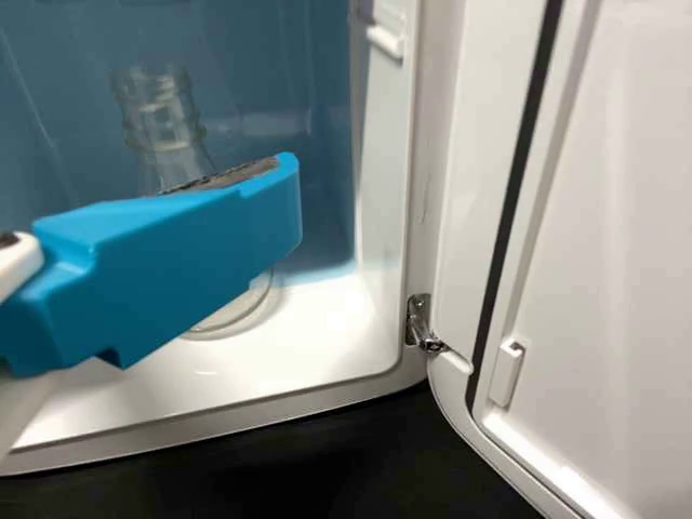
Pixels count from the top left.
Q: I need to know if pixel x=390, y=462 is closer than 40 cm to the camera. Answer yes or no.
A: Yes.
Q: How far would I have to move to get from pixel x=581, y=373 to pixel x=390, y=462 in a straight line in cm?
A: Looks like 11.9 cm.
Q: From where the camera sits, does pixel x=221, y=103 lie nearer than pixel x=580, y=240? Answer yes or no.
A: No.
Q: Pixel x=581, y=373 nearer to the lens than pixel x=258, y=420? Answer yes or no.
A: Yes.
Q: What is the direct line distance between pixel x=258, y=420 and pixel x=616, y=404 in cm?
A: Roughly 17.6 cm in a straight line.
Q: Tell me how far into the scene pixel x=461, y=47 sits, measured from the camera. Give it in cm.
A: 15.9 cm.
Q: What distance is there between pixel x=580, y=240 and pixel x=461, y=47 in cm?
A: Roughly 7.5 cm in a straight line.
